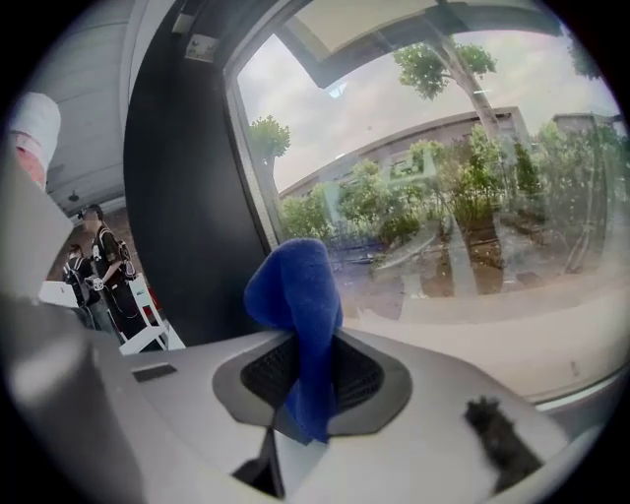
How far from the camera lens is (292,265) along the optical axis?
99 mm

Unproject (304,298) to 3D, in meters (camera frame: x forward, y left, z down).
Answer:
(0.093, 0.008, 0.030)

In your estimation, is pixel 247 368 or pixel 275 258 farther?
pixel 275 258

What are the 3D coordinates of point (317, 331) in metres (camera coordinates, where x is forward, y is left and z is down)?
(0.085, 0.000, 0.049)

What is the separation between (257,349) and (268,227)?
129mm

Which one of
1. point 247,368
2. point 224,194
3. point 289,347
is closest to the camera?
point 247,368

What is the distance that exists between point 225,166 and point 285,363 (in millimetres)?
184

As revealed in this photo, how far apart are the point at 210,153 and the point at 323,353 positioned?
8.03 inches

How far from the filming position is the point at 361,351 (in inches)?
2.54

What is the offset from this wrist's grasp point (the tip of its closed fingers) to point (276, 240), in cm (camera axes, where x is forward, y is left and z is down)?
(6.4, 4.2, -6.6)

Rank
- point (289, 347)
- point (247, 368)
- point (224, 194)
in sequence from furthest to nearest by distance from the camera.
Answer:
point (224, 194), point (289, 347), point (247, 368)

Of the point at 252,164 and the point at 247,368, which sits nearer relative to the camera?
the point at 247,368

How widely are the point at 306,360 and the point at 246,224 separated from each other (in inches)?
5.37

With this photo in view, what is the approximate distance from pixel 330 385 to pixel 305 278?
7.9cm

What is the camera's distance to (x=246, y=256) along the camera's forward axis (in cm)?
14.8

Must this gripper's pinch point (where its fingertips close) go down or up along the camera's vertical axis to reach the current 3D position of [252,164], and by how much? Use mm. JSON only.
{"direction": "up", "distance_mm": 155}

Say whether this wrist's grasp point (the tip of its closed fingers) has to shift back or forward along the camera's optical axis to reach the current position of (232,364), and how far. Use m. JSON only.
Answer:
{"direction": "back", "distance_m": 0.055}

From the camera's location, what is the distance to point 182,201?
104 millimetres

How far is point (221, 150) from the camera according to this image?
12.5cm

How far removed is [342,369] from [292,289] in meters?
0.06

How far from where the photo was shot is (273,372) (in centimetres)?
6.9

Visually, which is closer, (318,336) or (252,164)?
(318,336)

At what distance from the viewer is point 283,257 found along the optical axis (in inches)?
4.01

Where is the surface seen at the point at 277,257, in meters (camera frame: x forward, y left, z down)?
(0.104, 0.029, 0.004)

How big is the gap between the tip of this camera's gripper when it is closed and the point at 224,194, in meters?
0.14

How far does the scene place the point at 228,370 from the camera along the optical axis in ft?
0.15

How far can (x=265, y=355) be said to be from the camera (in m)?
0.06
